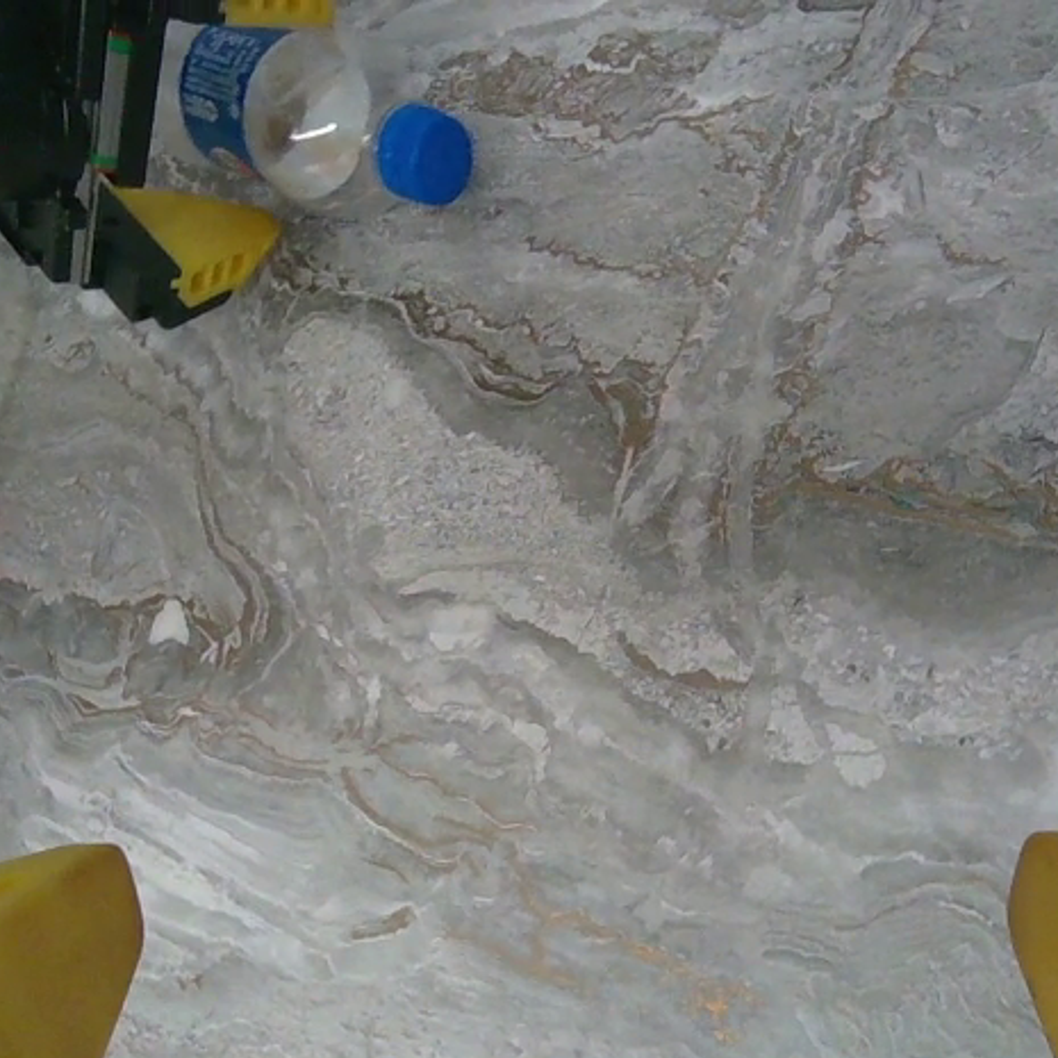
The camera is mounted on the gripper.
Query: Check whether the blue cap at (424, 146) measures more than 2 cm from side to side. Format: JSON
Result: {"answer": true}
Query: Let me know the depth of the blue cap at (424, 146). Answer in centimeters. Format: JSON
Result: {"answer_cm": 29}
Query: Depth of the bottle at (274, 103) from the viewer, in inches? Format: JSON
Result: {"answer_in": 12}
